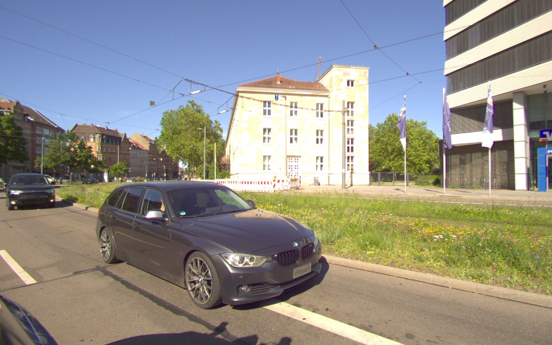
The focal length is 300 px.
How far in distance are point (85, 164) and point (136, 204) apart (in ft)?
257

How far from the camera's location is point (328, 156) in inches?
1618

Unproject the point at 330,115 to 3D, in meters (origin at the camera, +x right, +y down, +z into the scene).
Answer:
(7.21, -7.39, 40.91)

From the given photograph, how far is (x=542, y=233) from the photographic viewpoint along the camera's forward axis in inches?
254

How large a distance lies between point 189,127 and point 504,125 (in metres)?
51.8

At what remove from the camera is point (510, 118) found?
93.5 feet

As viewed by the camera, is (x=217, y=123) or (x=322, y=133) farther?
(x=217, y=123)

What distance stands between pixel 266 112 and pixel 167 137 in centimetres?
2790

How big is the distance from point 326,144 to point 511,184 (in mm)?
20086

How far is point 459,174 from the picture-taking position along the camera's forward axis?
34.7 meters

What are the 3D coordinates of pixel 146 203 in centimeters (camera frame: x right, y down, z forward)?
(-209, 48, 486)

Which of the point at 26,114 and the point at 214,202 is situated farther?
the point at 26,114

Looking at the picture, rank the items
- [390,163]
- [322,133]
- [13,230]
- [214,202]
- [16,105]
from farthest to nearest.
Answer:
[16,105] > [390,163] > [322,133] > [13,230] > [214,202]

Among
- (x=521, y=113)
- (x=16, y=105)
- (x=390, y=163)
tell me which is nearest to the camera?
(x=521, y=113)

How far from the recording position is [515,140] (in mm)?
26443

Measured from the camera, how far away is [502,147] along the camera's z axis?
2943 centimetres

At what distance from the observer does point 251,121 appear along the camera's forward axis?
3931cm

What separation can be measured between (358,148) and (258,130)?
1328cm

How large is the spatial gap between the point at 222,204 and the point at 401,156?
64.1 meters

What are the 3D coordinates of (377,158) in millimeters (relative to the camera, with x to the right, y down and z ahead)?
(20740, -2832, 62877)

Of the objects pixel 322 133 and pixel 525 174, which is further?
pixel 322 133

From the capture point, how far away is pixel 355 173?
4009 centimetres

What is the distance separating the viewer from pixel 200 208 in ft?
18.0
